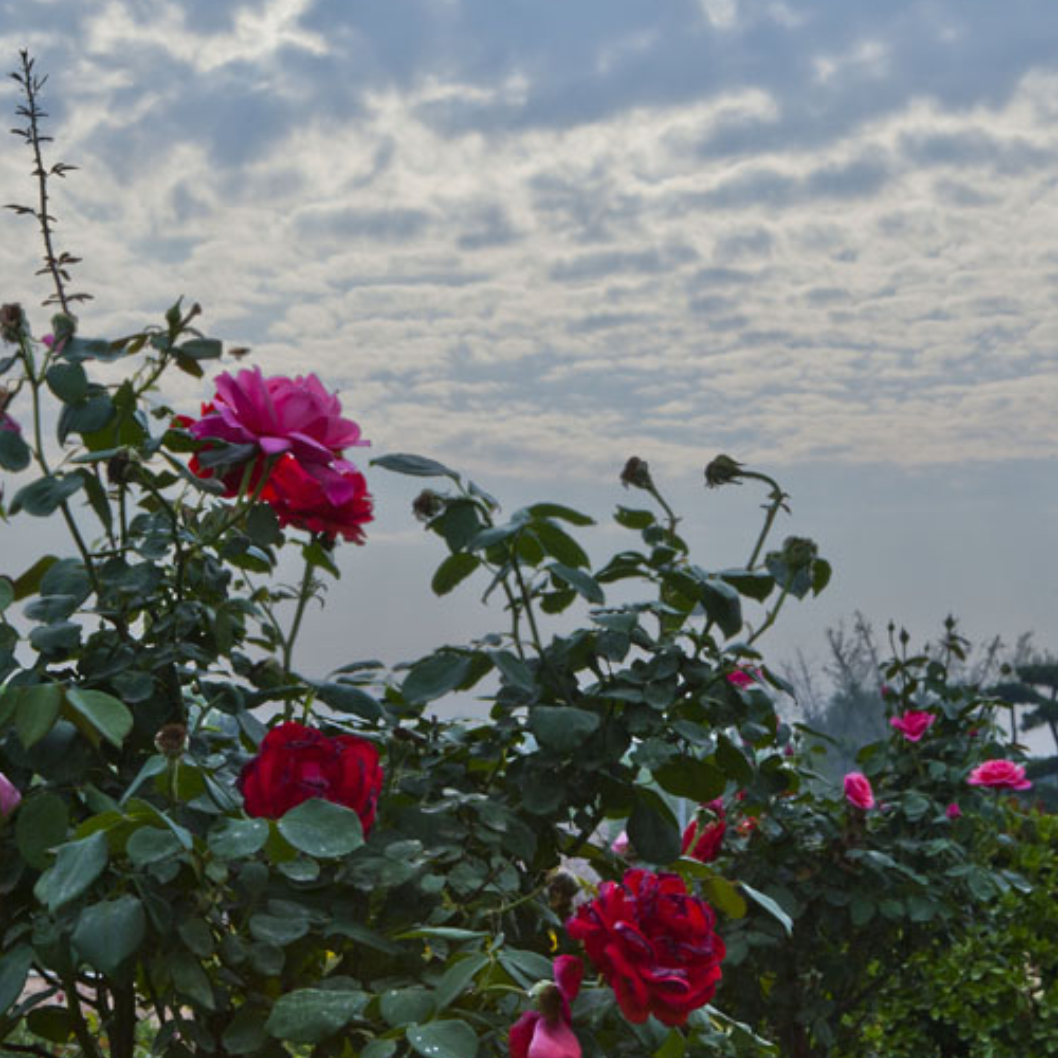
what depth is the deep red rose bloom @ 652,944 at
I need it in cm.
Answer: 121.2
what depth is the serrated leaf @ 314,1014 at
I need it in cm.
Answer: 122.4
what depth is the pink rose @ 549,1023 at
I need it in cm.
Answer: 118.9
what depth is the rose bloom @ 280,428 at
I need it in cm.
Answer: 141.5
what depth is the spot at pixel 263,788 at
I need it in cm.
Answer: 132.7
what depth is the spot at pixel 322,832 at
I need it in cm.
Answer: 122.6
